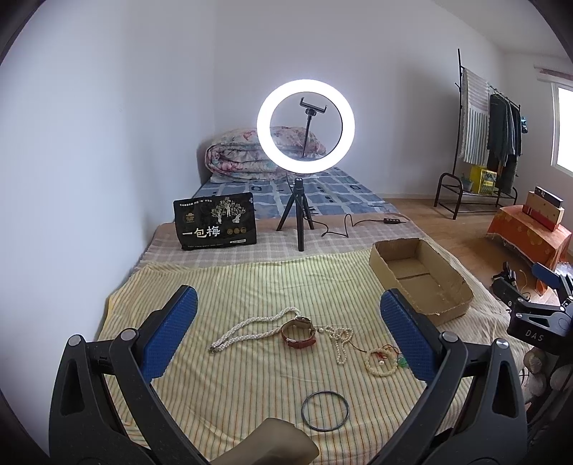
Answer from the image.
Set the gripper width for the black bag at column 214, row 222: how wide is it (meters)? 0.150
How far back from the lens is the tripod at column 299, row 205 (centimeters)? 62.8
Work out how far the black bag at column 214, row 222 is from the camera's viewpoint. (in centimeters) 60.3
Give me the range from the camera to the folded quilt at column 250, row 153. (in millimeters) 1257
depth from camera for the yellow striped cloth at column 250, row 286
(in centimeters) 47.8
